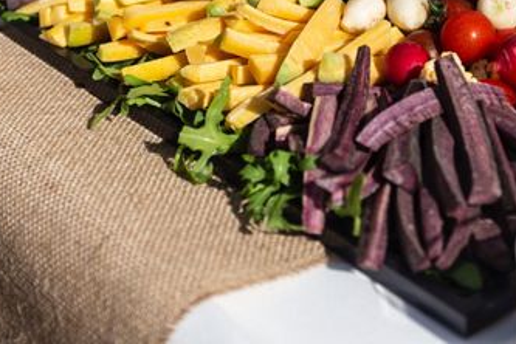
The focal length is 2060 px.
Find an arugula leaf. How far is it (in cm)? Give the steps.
Pixel: (205, 141)
Edges: (188, 178), (230, 78)
Size in pixels = √((230 − 188)² + (178 − 78)²) = 108 px
Real size ≈ 5.4 cm
Depth = focal length × real size ÷ size in pixels = 2060 × 5.4 ÷ 108 = 103.0 cm
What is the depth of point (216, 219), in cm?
98.2
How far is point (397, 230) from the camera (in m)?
0.94
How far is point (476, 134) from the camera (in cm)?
96.3
